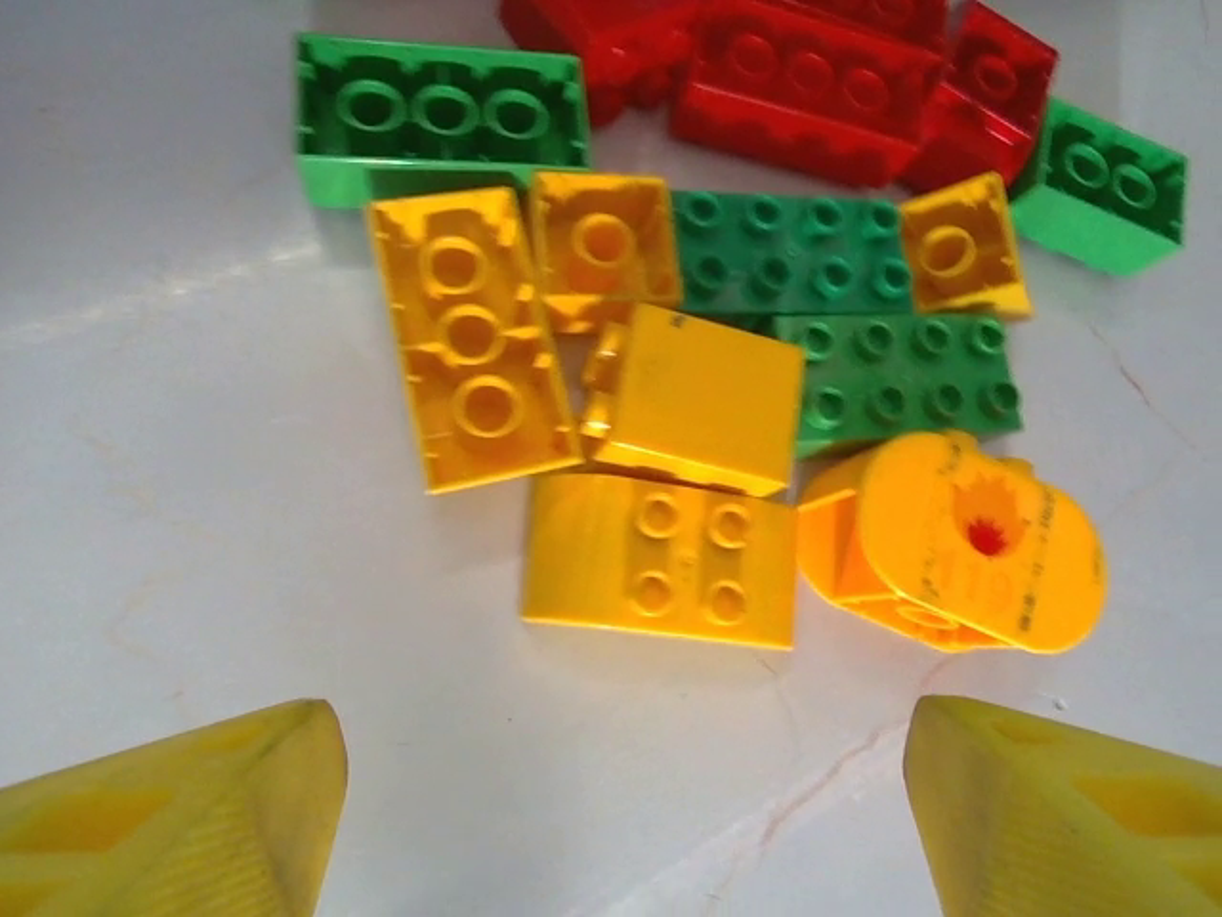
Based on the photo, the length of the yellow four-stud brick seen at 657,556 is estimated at 6 centimetres.
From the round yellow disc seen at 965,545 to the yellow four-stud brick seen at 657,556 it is 7 centimetres.
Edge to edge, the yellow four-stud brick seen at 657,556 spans 3 centimetres.
